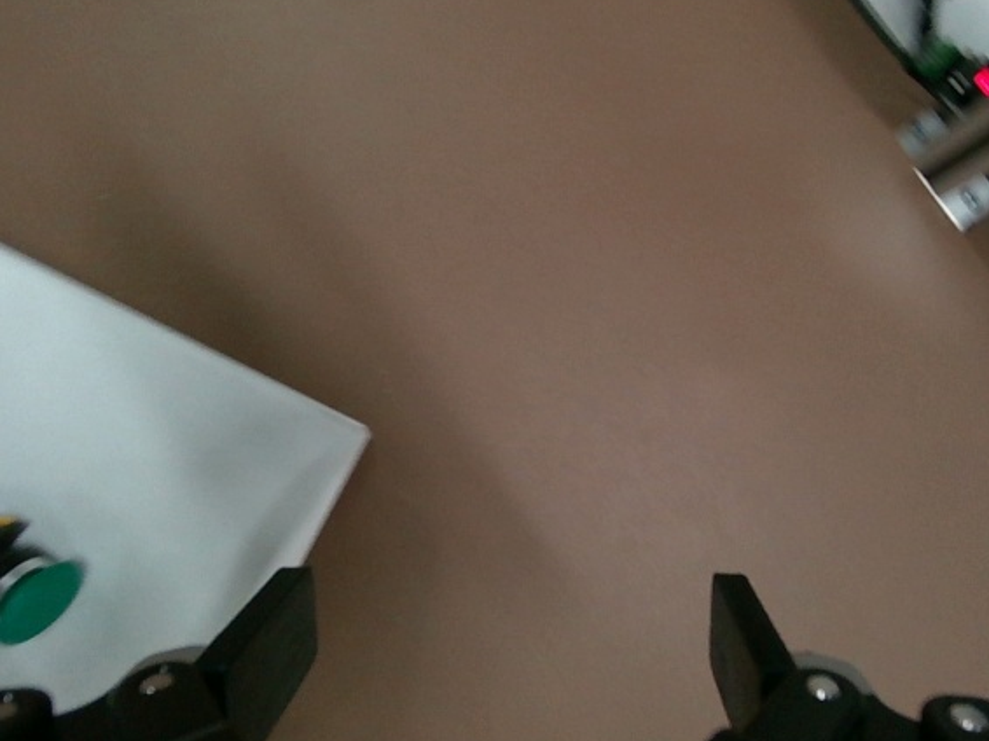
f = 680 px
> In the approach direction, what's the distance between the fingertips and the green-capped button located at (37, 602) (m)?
Only counting the approach direction, the green-capped button located at (37, 602) is forward of the fingertip plane by 0.146 meters.
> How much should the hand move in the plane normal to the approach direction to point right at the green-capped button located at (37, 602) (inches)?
To line the gripper up with the green-capped button located at (37, 602) in its own frame, it should move 9.3 inches left and 3.1 inches down.
